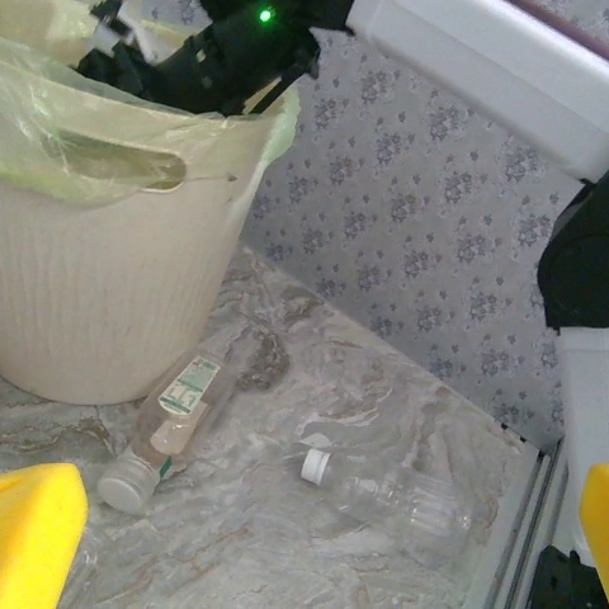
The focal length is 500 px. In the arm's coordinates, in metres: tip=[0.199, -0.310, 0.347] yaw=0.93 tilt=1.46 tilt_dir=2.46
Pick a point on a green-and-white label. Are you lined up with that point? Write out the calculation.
Green-and-white label: at (189, 385)
Spot straight below the gripper: below the picture
Gap right in the picture: about -0.045 m
Gap up in the picture: about 0.287 m
Picture right, in the arm's axes = (cos(yaw), sin(yaw)) = (cos(0.93), sin(0.93)) = (0.598, 0.802)
Picture up, in the arm's axes = (-sin(yaw), cos(yaw)) = (-0.802, 0.598)
Move = gap right * picture right + gap up * picture up = -0.045 * (0.598, 0.802) + 0.287 * (-0.802, 0.598) = (-0.257, 0.136) m
Goal = tip + move = (0.199, -0.310) + (-0.257, 0.136) = (-0.058, -0.174) m
Length of the move = sqrt((-0.257)^2 + 0.136^2) = 0.291 m
Lined up (within 0.02 m)? 0.291 >= 0.02, so no
